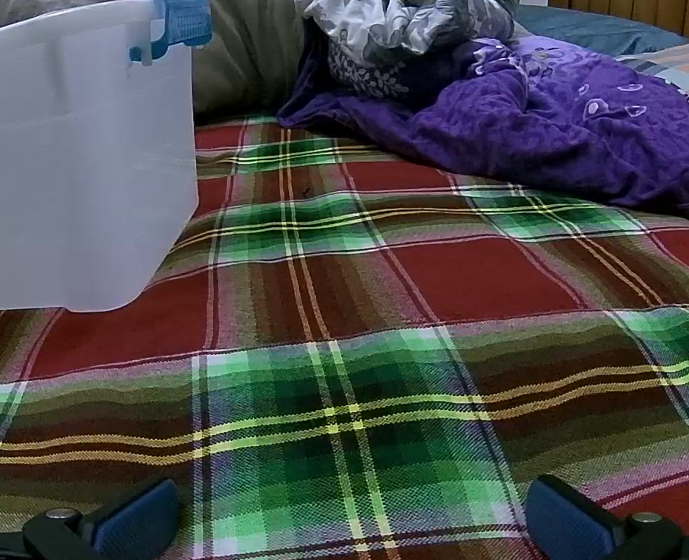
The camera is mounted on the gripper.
true distance the spot at pixel (222,327) to the spot at pixel (366,276)	6.9 centimeters
true distance the spot at pixel (139,339) to the spot at pixel (393,402)	11.1 centimeters
true distance the spot at pixel (474,222) to the spot at pixel (427,555)	21.7 centimeters
the spot at pixel (139,339) range from camera	21.4 centimeters
farther from lens, the spot at pixel (393,402) or the spot at pixel (427,555)	the spot at pixel (393,402)
